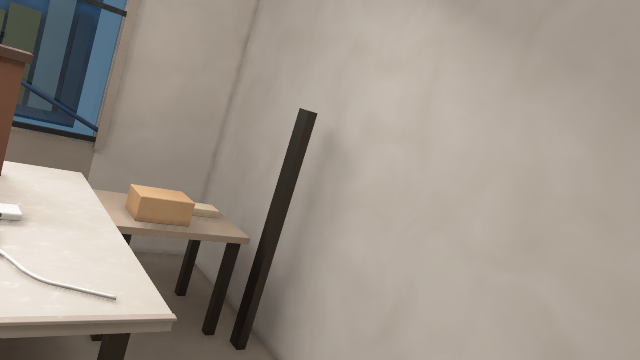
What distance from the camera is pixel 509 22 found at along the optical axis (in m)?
1.954

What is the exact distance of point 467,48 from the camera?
209.7cm

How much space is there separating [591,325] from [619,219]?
1.170 feet

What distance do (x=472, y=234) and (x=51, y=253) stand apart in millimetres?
1560

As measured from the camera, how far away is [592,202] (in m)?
1.598

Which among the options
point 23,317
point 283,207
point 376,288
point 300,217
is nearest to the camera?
point 23,317

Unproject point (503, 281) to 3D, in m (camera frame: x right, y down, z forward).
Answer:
(0.697, 0.386, 1.798)

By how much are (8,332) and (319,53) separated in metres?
2.279

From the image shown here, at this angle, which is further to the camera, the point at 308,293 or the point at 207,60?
the point at 207,60

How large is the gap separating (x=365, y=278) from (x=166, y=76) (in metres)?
2.148

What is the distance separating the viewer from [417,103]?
227.3 centimetres

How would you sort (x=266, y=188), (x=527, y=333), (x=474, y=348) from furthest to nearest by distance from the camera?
(x=266, y=188)
(x=474, y=348)
(x=527, y=333)

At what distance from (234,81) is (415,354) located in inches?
100.82

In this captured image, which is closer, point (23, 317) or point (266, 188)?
point (23, 317)

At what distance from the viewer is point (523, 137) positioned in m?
1.827

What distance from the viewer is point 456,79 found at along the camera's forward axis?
2.117 metres

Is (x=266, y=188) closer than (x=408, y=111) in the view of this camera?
No

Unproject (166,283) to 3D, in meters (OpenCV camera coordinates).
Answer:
(-1.083, 0.730, 3.337)

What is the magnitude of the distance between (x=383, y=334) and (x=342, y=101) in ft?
4.227

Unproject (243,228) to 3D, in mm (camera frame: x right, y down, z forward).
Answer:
(-542, 343, 3349)

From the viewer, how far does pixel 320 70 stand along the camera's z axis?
9.616 feet

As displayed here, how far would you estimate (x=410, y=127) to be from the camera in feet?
7.492

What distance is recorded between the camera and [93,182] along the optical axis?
3.386 meters
